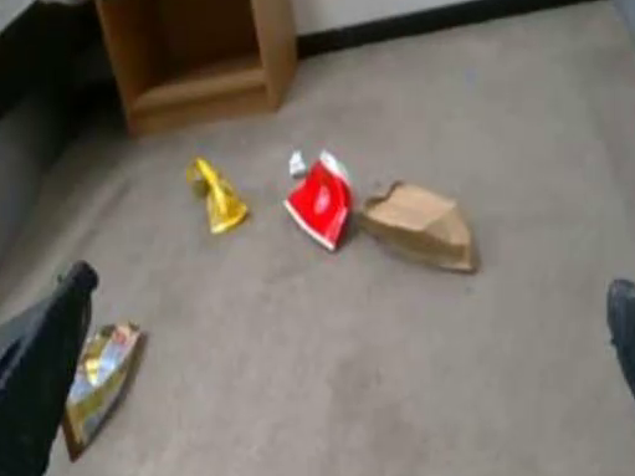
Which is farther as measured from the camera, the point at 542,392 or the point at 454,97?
the point at 454,97

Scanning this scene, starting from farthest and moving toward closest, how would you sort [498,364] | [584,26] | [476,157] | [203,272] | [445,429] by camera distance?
[584,26] → [476,157] → [203,272] → [498,364] → [445,429]

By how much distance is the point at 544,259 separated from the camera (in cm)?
84.1

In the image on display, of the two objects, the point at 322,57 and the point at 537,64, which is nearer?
the point at 537,64

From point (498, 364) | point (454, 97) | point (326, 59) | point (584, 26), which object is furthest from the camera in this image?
point (326, 59)

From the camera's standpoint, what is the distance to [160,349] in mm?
864

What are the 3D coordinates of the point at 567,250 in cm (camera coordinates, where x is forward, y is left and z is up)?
(84.6, -34.6, -1.4)

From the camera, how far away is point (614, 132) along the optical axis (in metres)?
1.06

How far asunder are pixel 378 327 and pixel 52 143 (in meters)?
1.06

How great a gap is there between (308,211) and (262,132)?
1.346 ft

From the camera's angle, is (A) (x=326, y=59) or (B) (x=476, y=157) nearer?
(B) (x=476, y=157)

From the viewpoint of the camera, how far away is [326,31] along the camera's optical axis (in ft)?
5.50

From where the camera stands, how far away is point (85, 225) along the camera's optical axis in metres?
1.22

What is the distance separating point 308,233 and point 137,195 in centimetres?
44.7

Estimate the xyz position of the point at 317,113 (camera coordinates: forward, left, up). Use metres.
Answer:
(1.391, 0.001, 0.209)

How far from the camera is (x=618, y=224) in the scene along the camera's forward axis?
0.86 metres

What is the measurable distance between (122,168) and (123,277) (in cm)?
41.3

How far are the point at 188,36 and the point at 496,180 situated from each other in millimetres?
963

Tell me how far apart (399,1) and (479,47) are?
25.2 cm

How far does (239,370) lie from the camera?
796 mm

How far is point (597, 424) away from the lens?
61.7 cm

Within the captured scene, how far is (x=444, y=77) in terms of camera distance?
1.40 m

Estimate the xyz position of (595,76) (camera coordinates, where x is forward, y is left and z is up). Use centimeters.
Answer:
(124.1, -55.6, 24.1)
